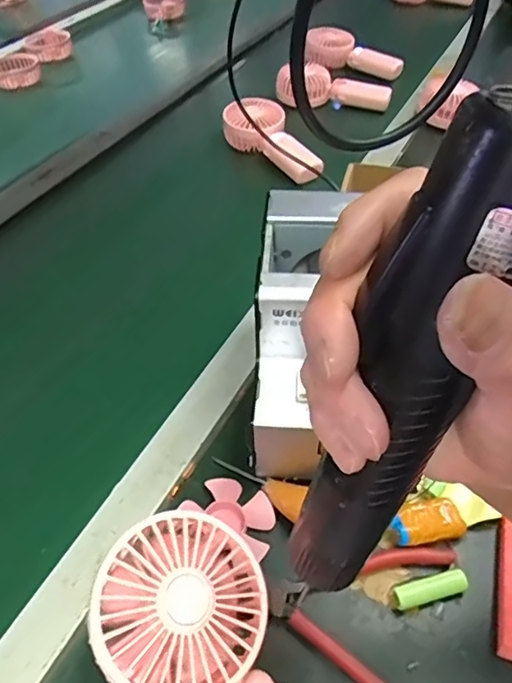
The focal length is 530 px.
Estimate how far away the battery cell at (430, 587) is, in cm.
36.2
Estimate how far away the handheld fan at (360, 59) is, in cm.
95.1
